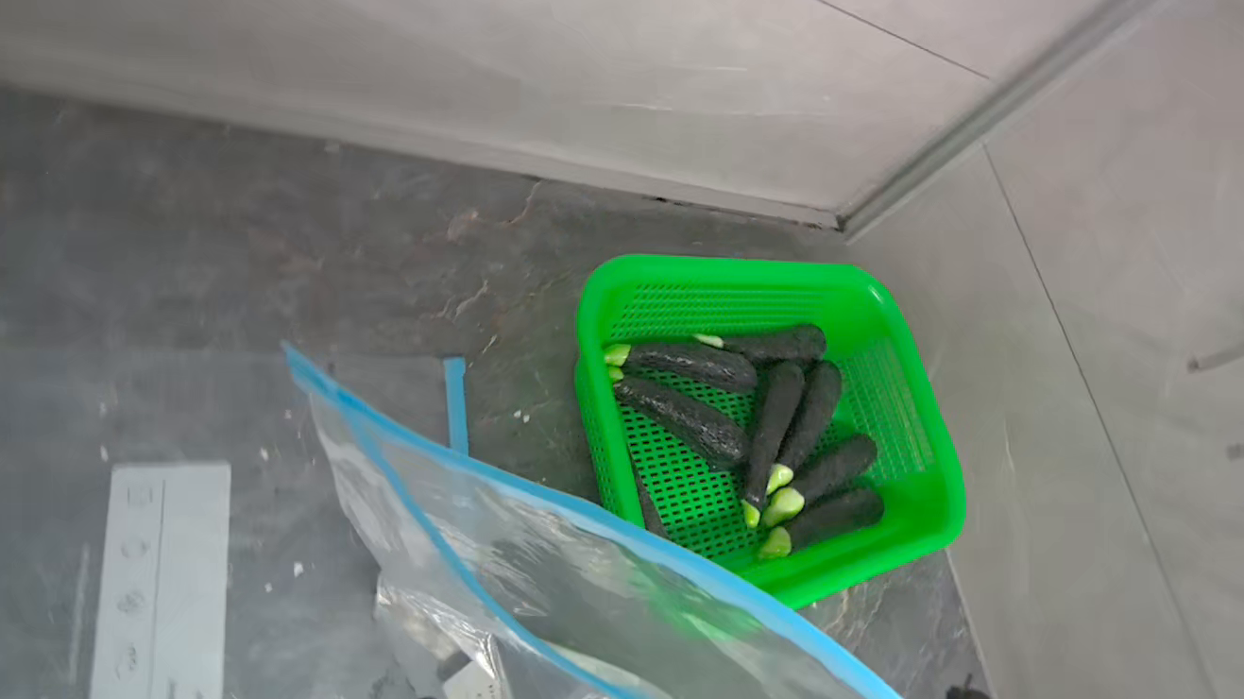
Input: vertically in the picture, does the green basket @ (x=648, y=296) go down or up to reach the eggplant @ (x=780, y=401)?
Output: Down.
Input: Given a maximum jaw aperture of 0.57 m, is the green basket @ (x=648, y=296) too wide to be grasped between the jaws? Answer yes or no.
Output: No.
